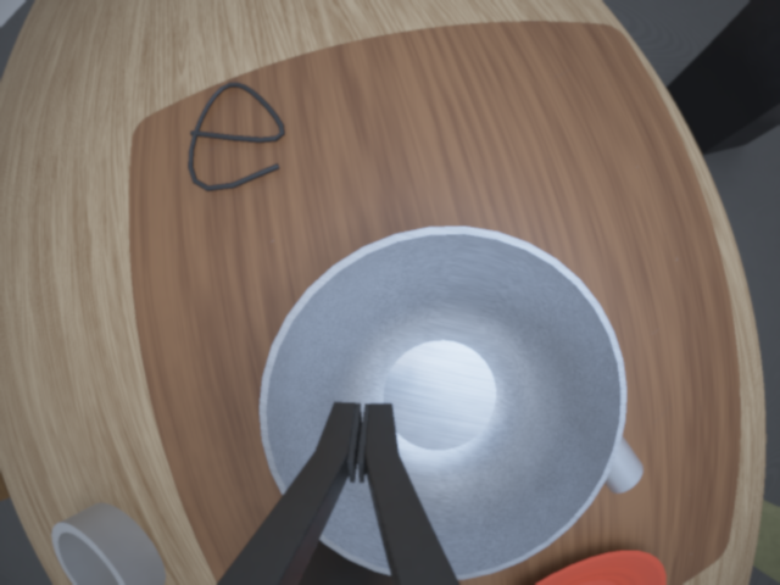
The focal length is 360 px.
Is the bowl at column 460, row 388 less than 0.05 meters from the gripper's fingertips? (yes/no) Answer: No
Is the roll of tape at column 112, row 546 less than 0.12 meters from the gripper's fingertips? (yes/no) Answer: No
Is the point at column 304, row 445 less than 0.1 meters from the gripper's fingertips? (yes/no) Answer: Yes
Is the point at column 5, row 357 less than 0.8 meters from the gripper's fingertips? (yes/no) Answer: Yes
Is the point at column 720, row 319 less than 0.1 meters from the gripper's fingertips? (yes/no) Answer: No
